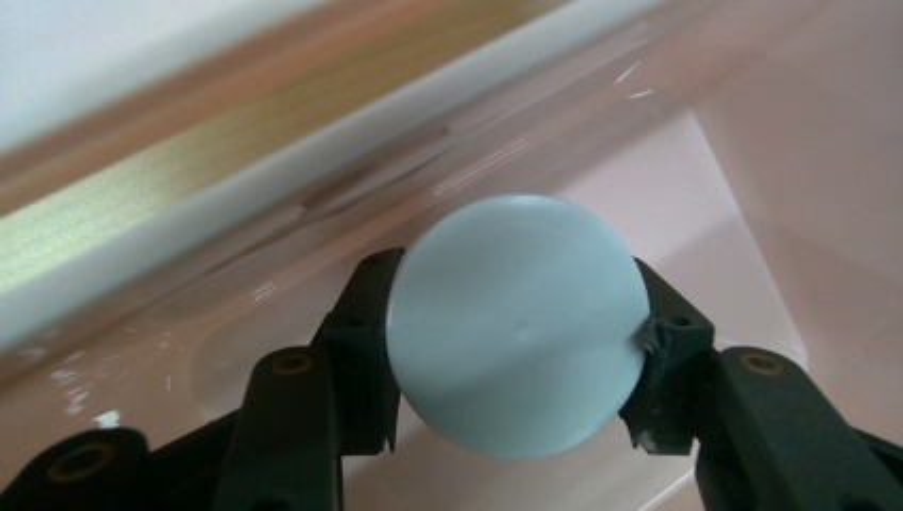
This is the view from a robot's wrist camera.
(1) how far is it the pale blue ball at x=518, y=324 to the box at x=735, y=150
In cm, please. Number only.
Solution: 14.3
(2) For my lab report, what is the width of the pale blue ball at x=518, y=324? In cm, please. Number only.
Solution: 4.3
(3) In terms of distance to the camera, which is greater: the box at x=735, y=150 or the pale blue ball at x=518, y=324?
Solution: box
